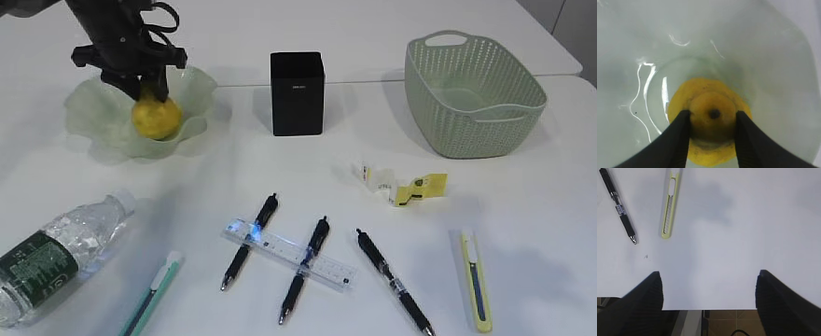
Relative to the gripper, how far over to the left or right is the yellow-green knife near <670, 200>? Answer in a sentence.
Compared with the fingertips, the yellow-green knife near <670, 200> sits off to the side by 2.4 inches to the left.
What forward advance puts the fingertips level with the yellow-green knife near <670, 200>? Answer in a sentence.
To be level with the yellow-green knife near <670, 200>, the gripper must still advance 8.8 inches.
